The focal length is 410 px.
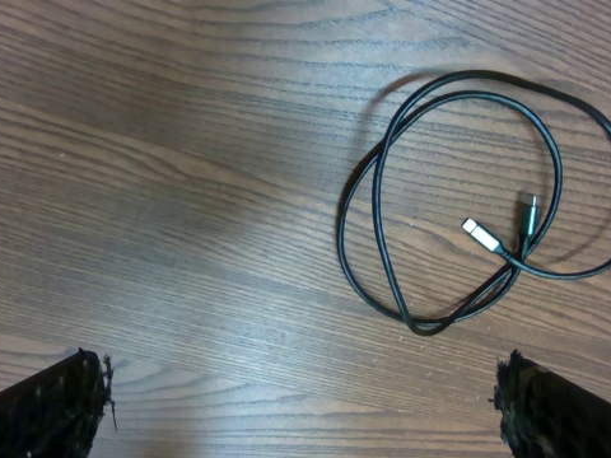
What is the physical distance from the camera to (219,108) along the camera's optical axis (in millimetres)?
255

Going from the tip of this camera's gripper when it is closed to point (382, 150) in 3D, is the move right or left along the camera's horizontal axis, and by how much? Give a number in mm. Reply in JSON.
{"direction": "right", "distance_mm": 50}

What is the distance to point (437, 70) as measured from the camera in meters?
0.26

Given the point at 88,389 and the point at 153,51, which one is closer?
the point at 88,389

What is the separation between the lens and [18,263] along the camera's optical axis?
275 mm

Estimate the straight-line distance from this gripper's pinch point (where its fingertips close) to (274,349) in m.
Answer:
0.23

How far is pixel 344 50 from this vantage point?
0.25 metres

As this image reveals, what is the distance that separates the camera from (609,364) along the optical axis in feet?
1.17

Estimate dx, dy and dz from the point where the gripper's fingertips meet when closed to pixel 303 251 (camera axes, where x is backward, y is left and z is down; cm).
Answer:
(-19.7, 0.1, -1.8)

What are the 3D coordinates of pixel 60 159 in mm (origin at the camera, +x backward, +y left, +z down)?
(-256, 152, -43)

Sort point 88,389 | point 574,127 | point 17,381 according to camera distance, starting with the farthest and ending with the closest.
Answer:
point 17,381 → point 574,127 → point 88,389

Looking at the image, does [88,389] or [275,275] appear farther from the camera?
[275,275]

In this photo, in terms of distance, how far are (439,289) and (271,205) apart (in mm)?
143

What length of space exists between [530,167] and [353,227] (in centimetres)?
13.1

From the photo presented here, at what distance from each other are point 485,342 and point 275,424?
18.5cm

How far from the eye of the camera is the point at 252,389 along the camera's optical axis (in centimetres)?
32.7

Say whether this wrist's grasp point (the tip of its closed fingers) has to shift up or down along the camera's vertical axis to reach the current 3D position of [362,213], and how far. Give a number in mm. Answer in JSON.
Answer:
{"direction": "up", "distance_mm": 45}

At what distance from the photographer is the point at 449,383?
1.130 feet

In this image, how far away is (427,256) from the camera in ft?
0.99

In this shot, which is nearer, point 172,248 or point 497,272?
point 172,248

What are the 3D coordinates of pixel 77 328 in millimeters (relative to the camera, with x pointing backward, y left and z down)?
(-295, 163, 71)

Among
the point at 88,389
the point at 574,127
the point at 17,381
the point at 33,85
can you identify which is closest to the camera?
the point at 88,389

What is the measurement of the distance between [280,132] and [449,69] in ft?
0.38

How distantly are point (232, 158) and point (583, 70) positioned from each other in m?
0.24

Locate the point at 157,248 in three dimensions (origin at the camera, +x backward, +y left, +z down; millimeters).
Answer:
(-281, 101, 13)

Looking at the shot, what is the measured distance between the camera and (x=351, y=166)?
27.5 cm

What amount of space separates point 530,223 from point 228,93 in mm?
228
